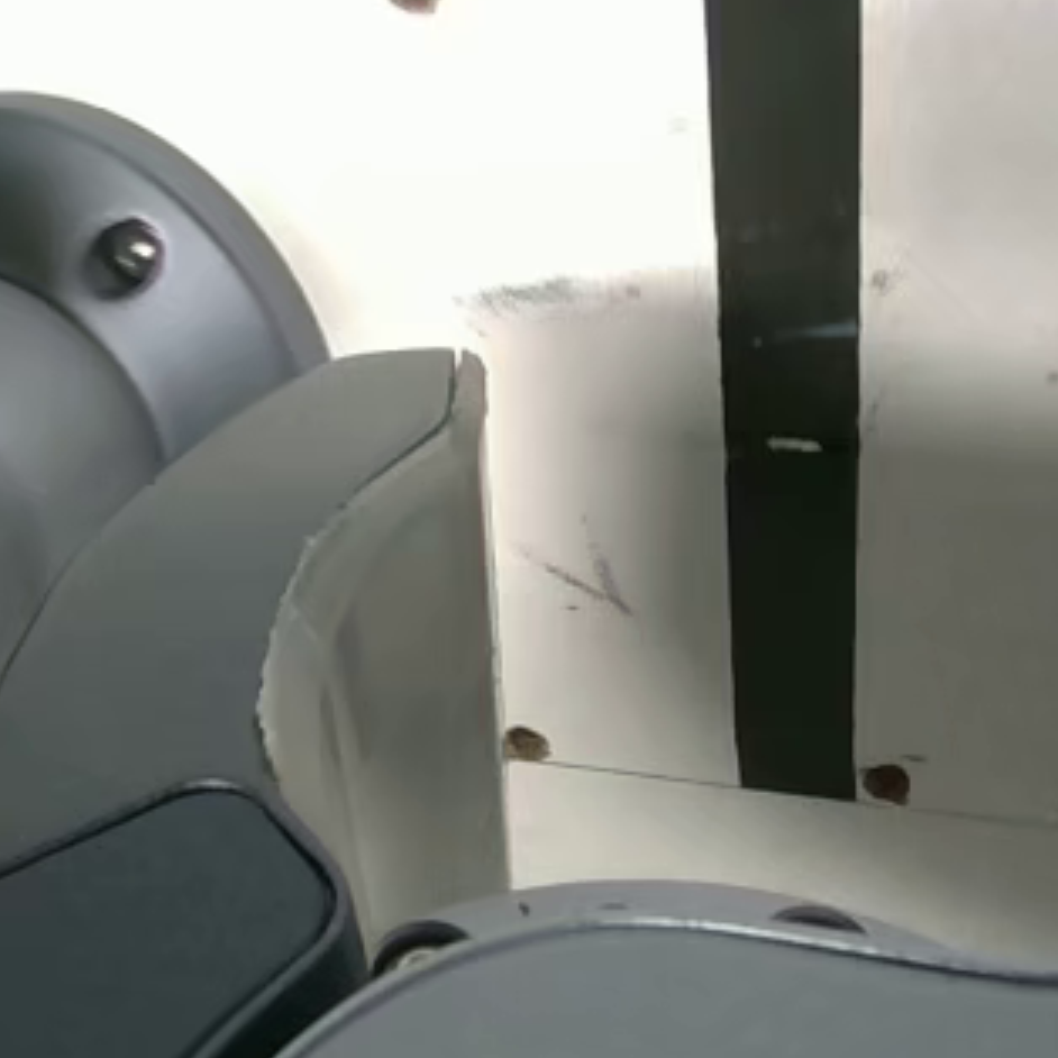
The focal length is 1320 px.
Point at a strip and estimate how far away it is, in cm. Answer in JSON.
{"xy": [783, 321], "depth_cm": 19.1}
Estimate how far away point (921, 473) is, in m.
0.195
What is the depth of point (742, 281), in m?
0.190
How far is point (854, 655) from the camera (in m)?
0.214
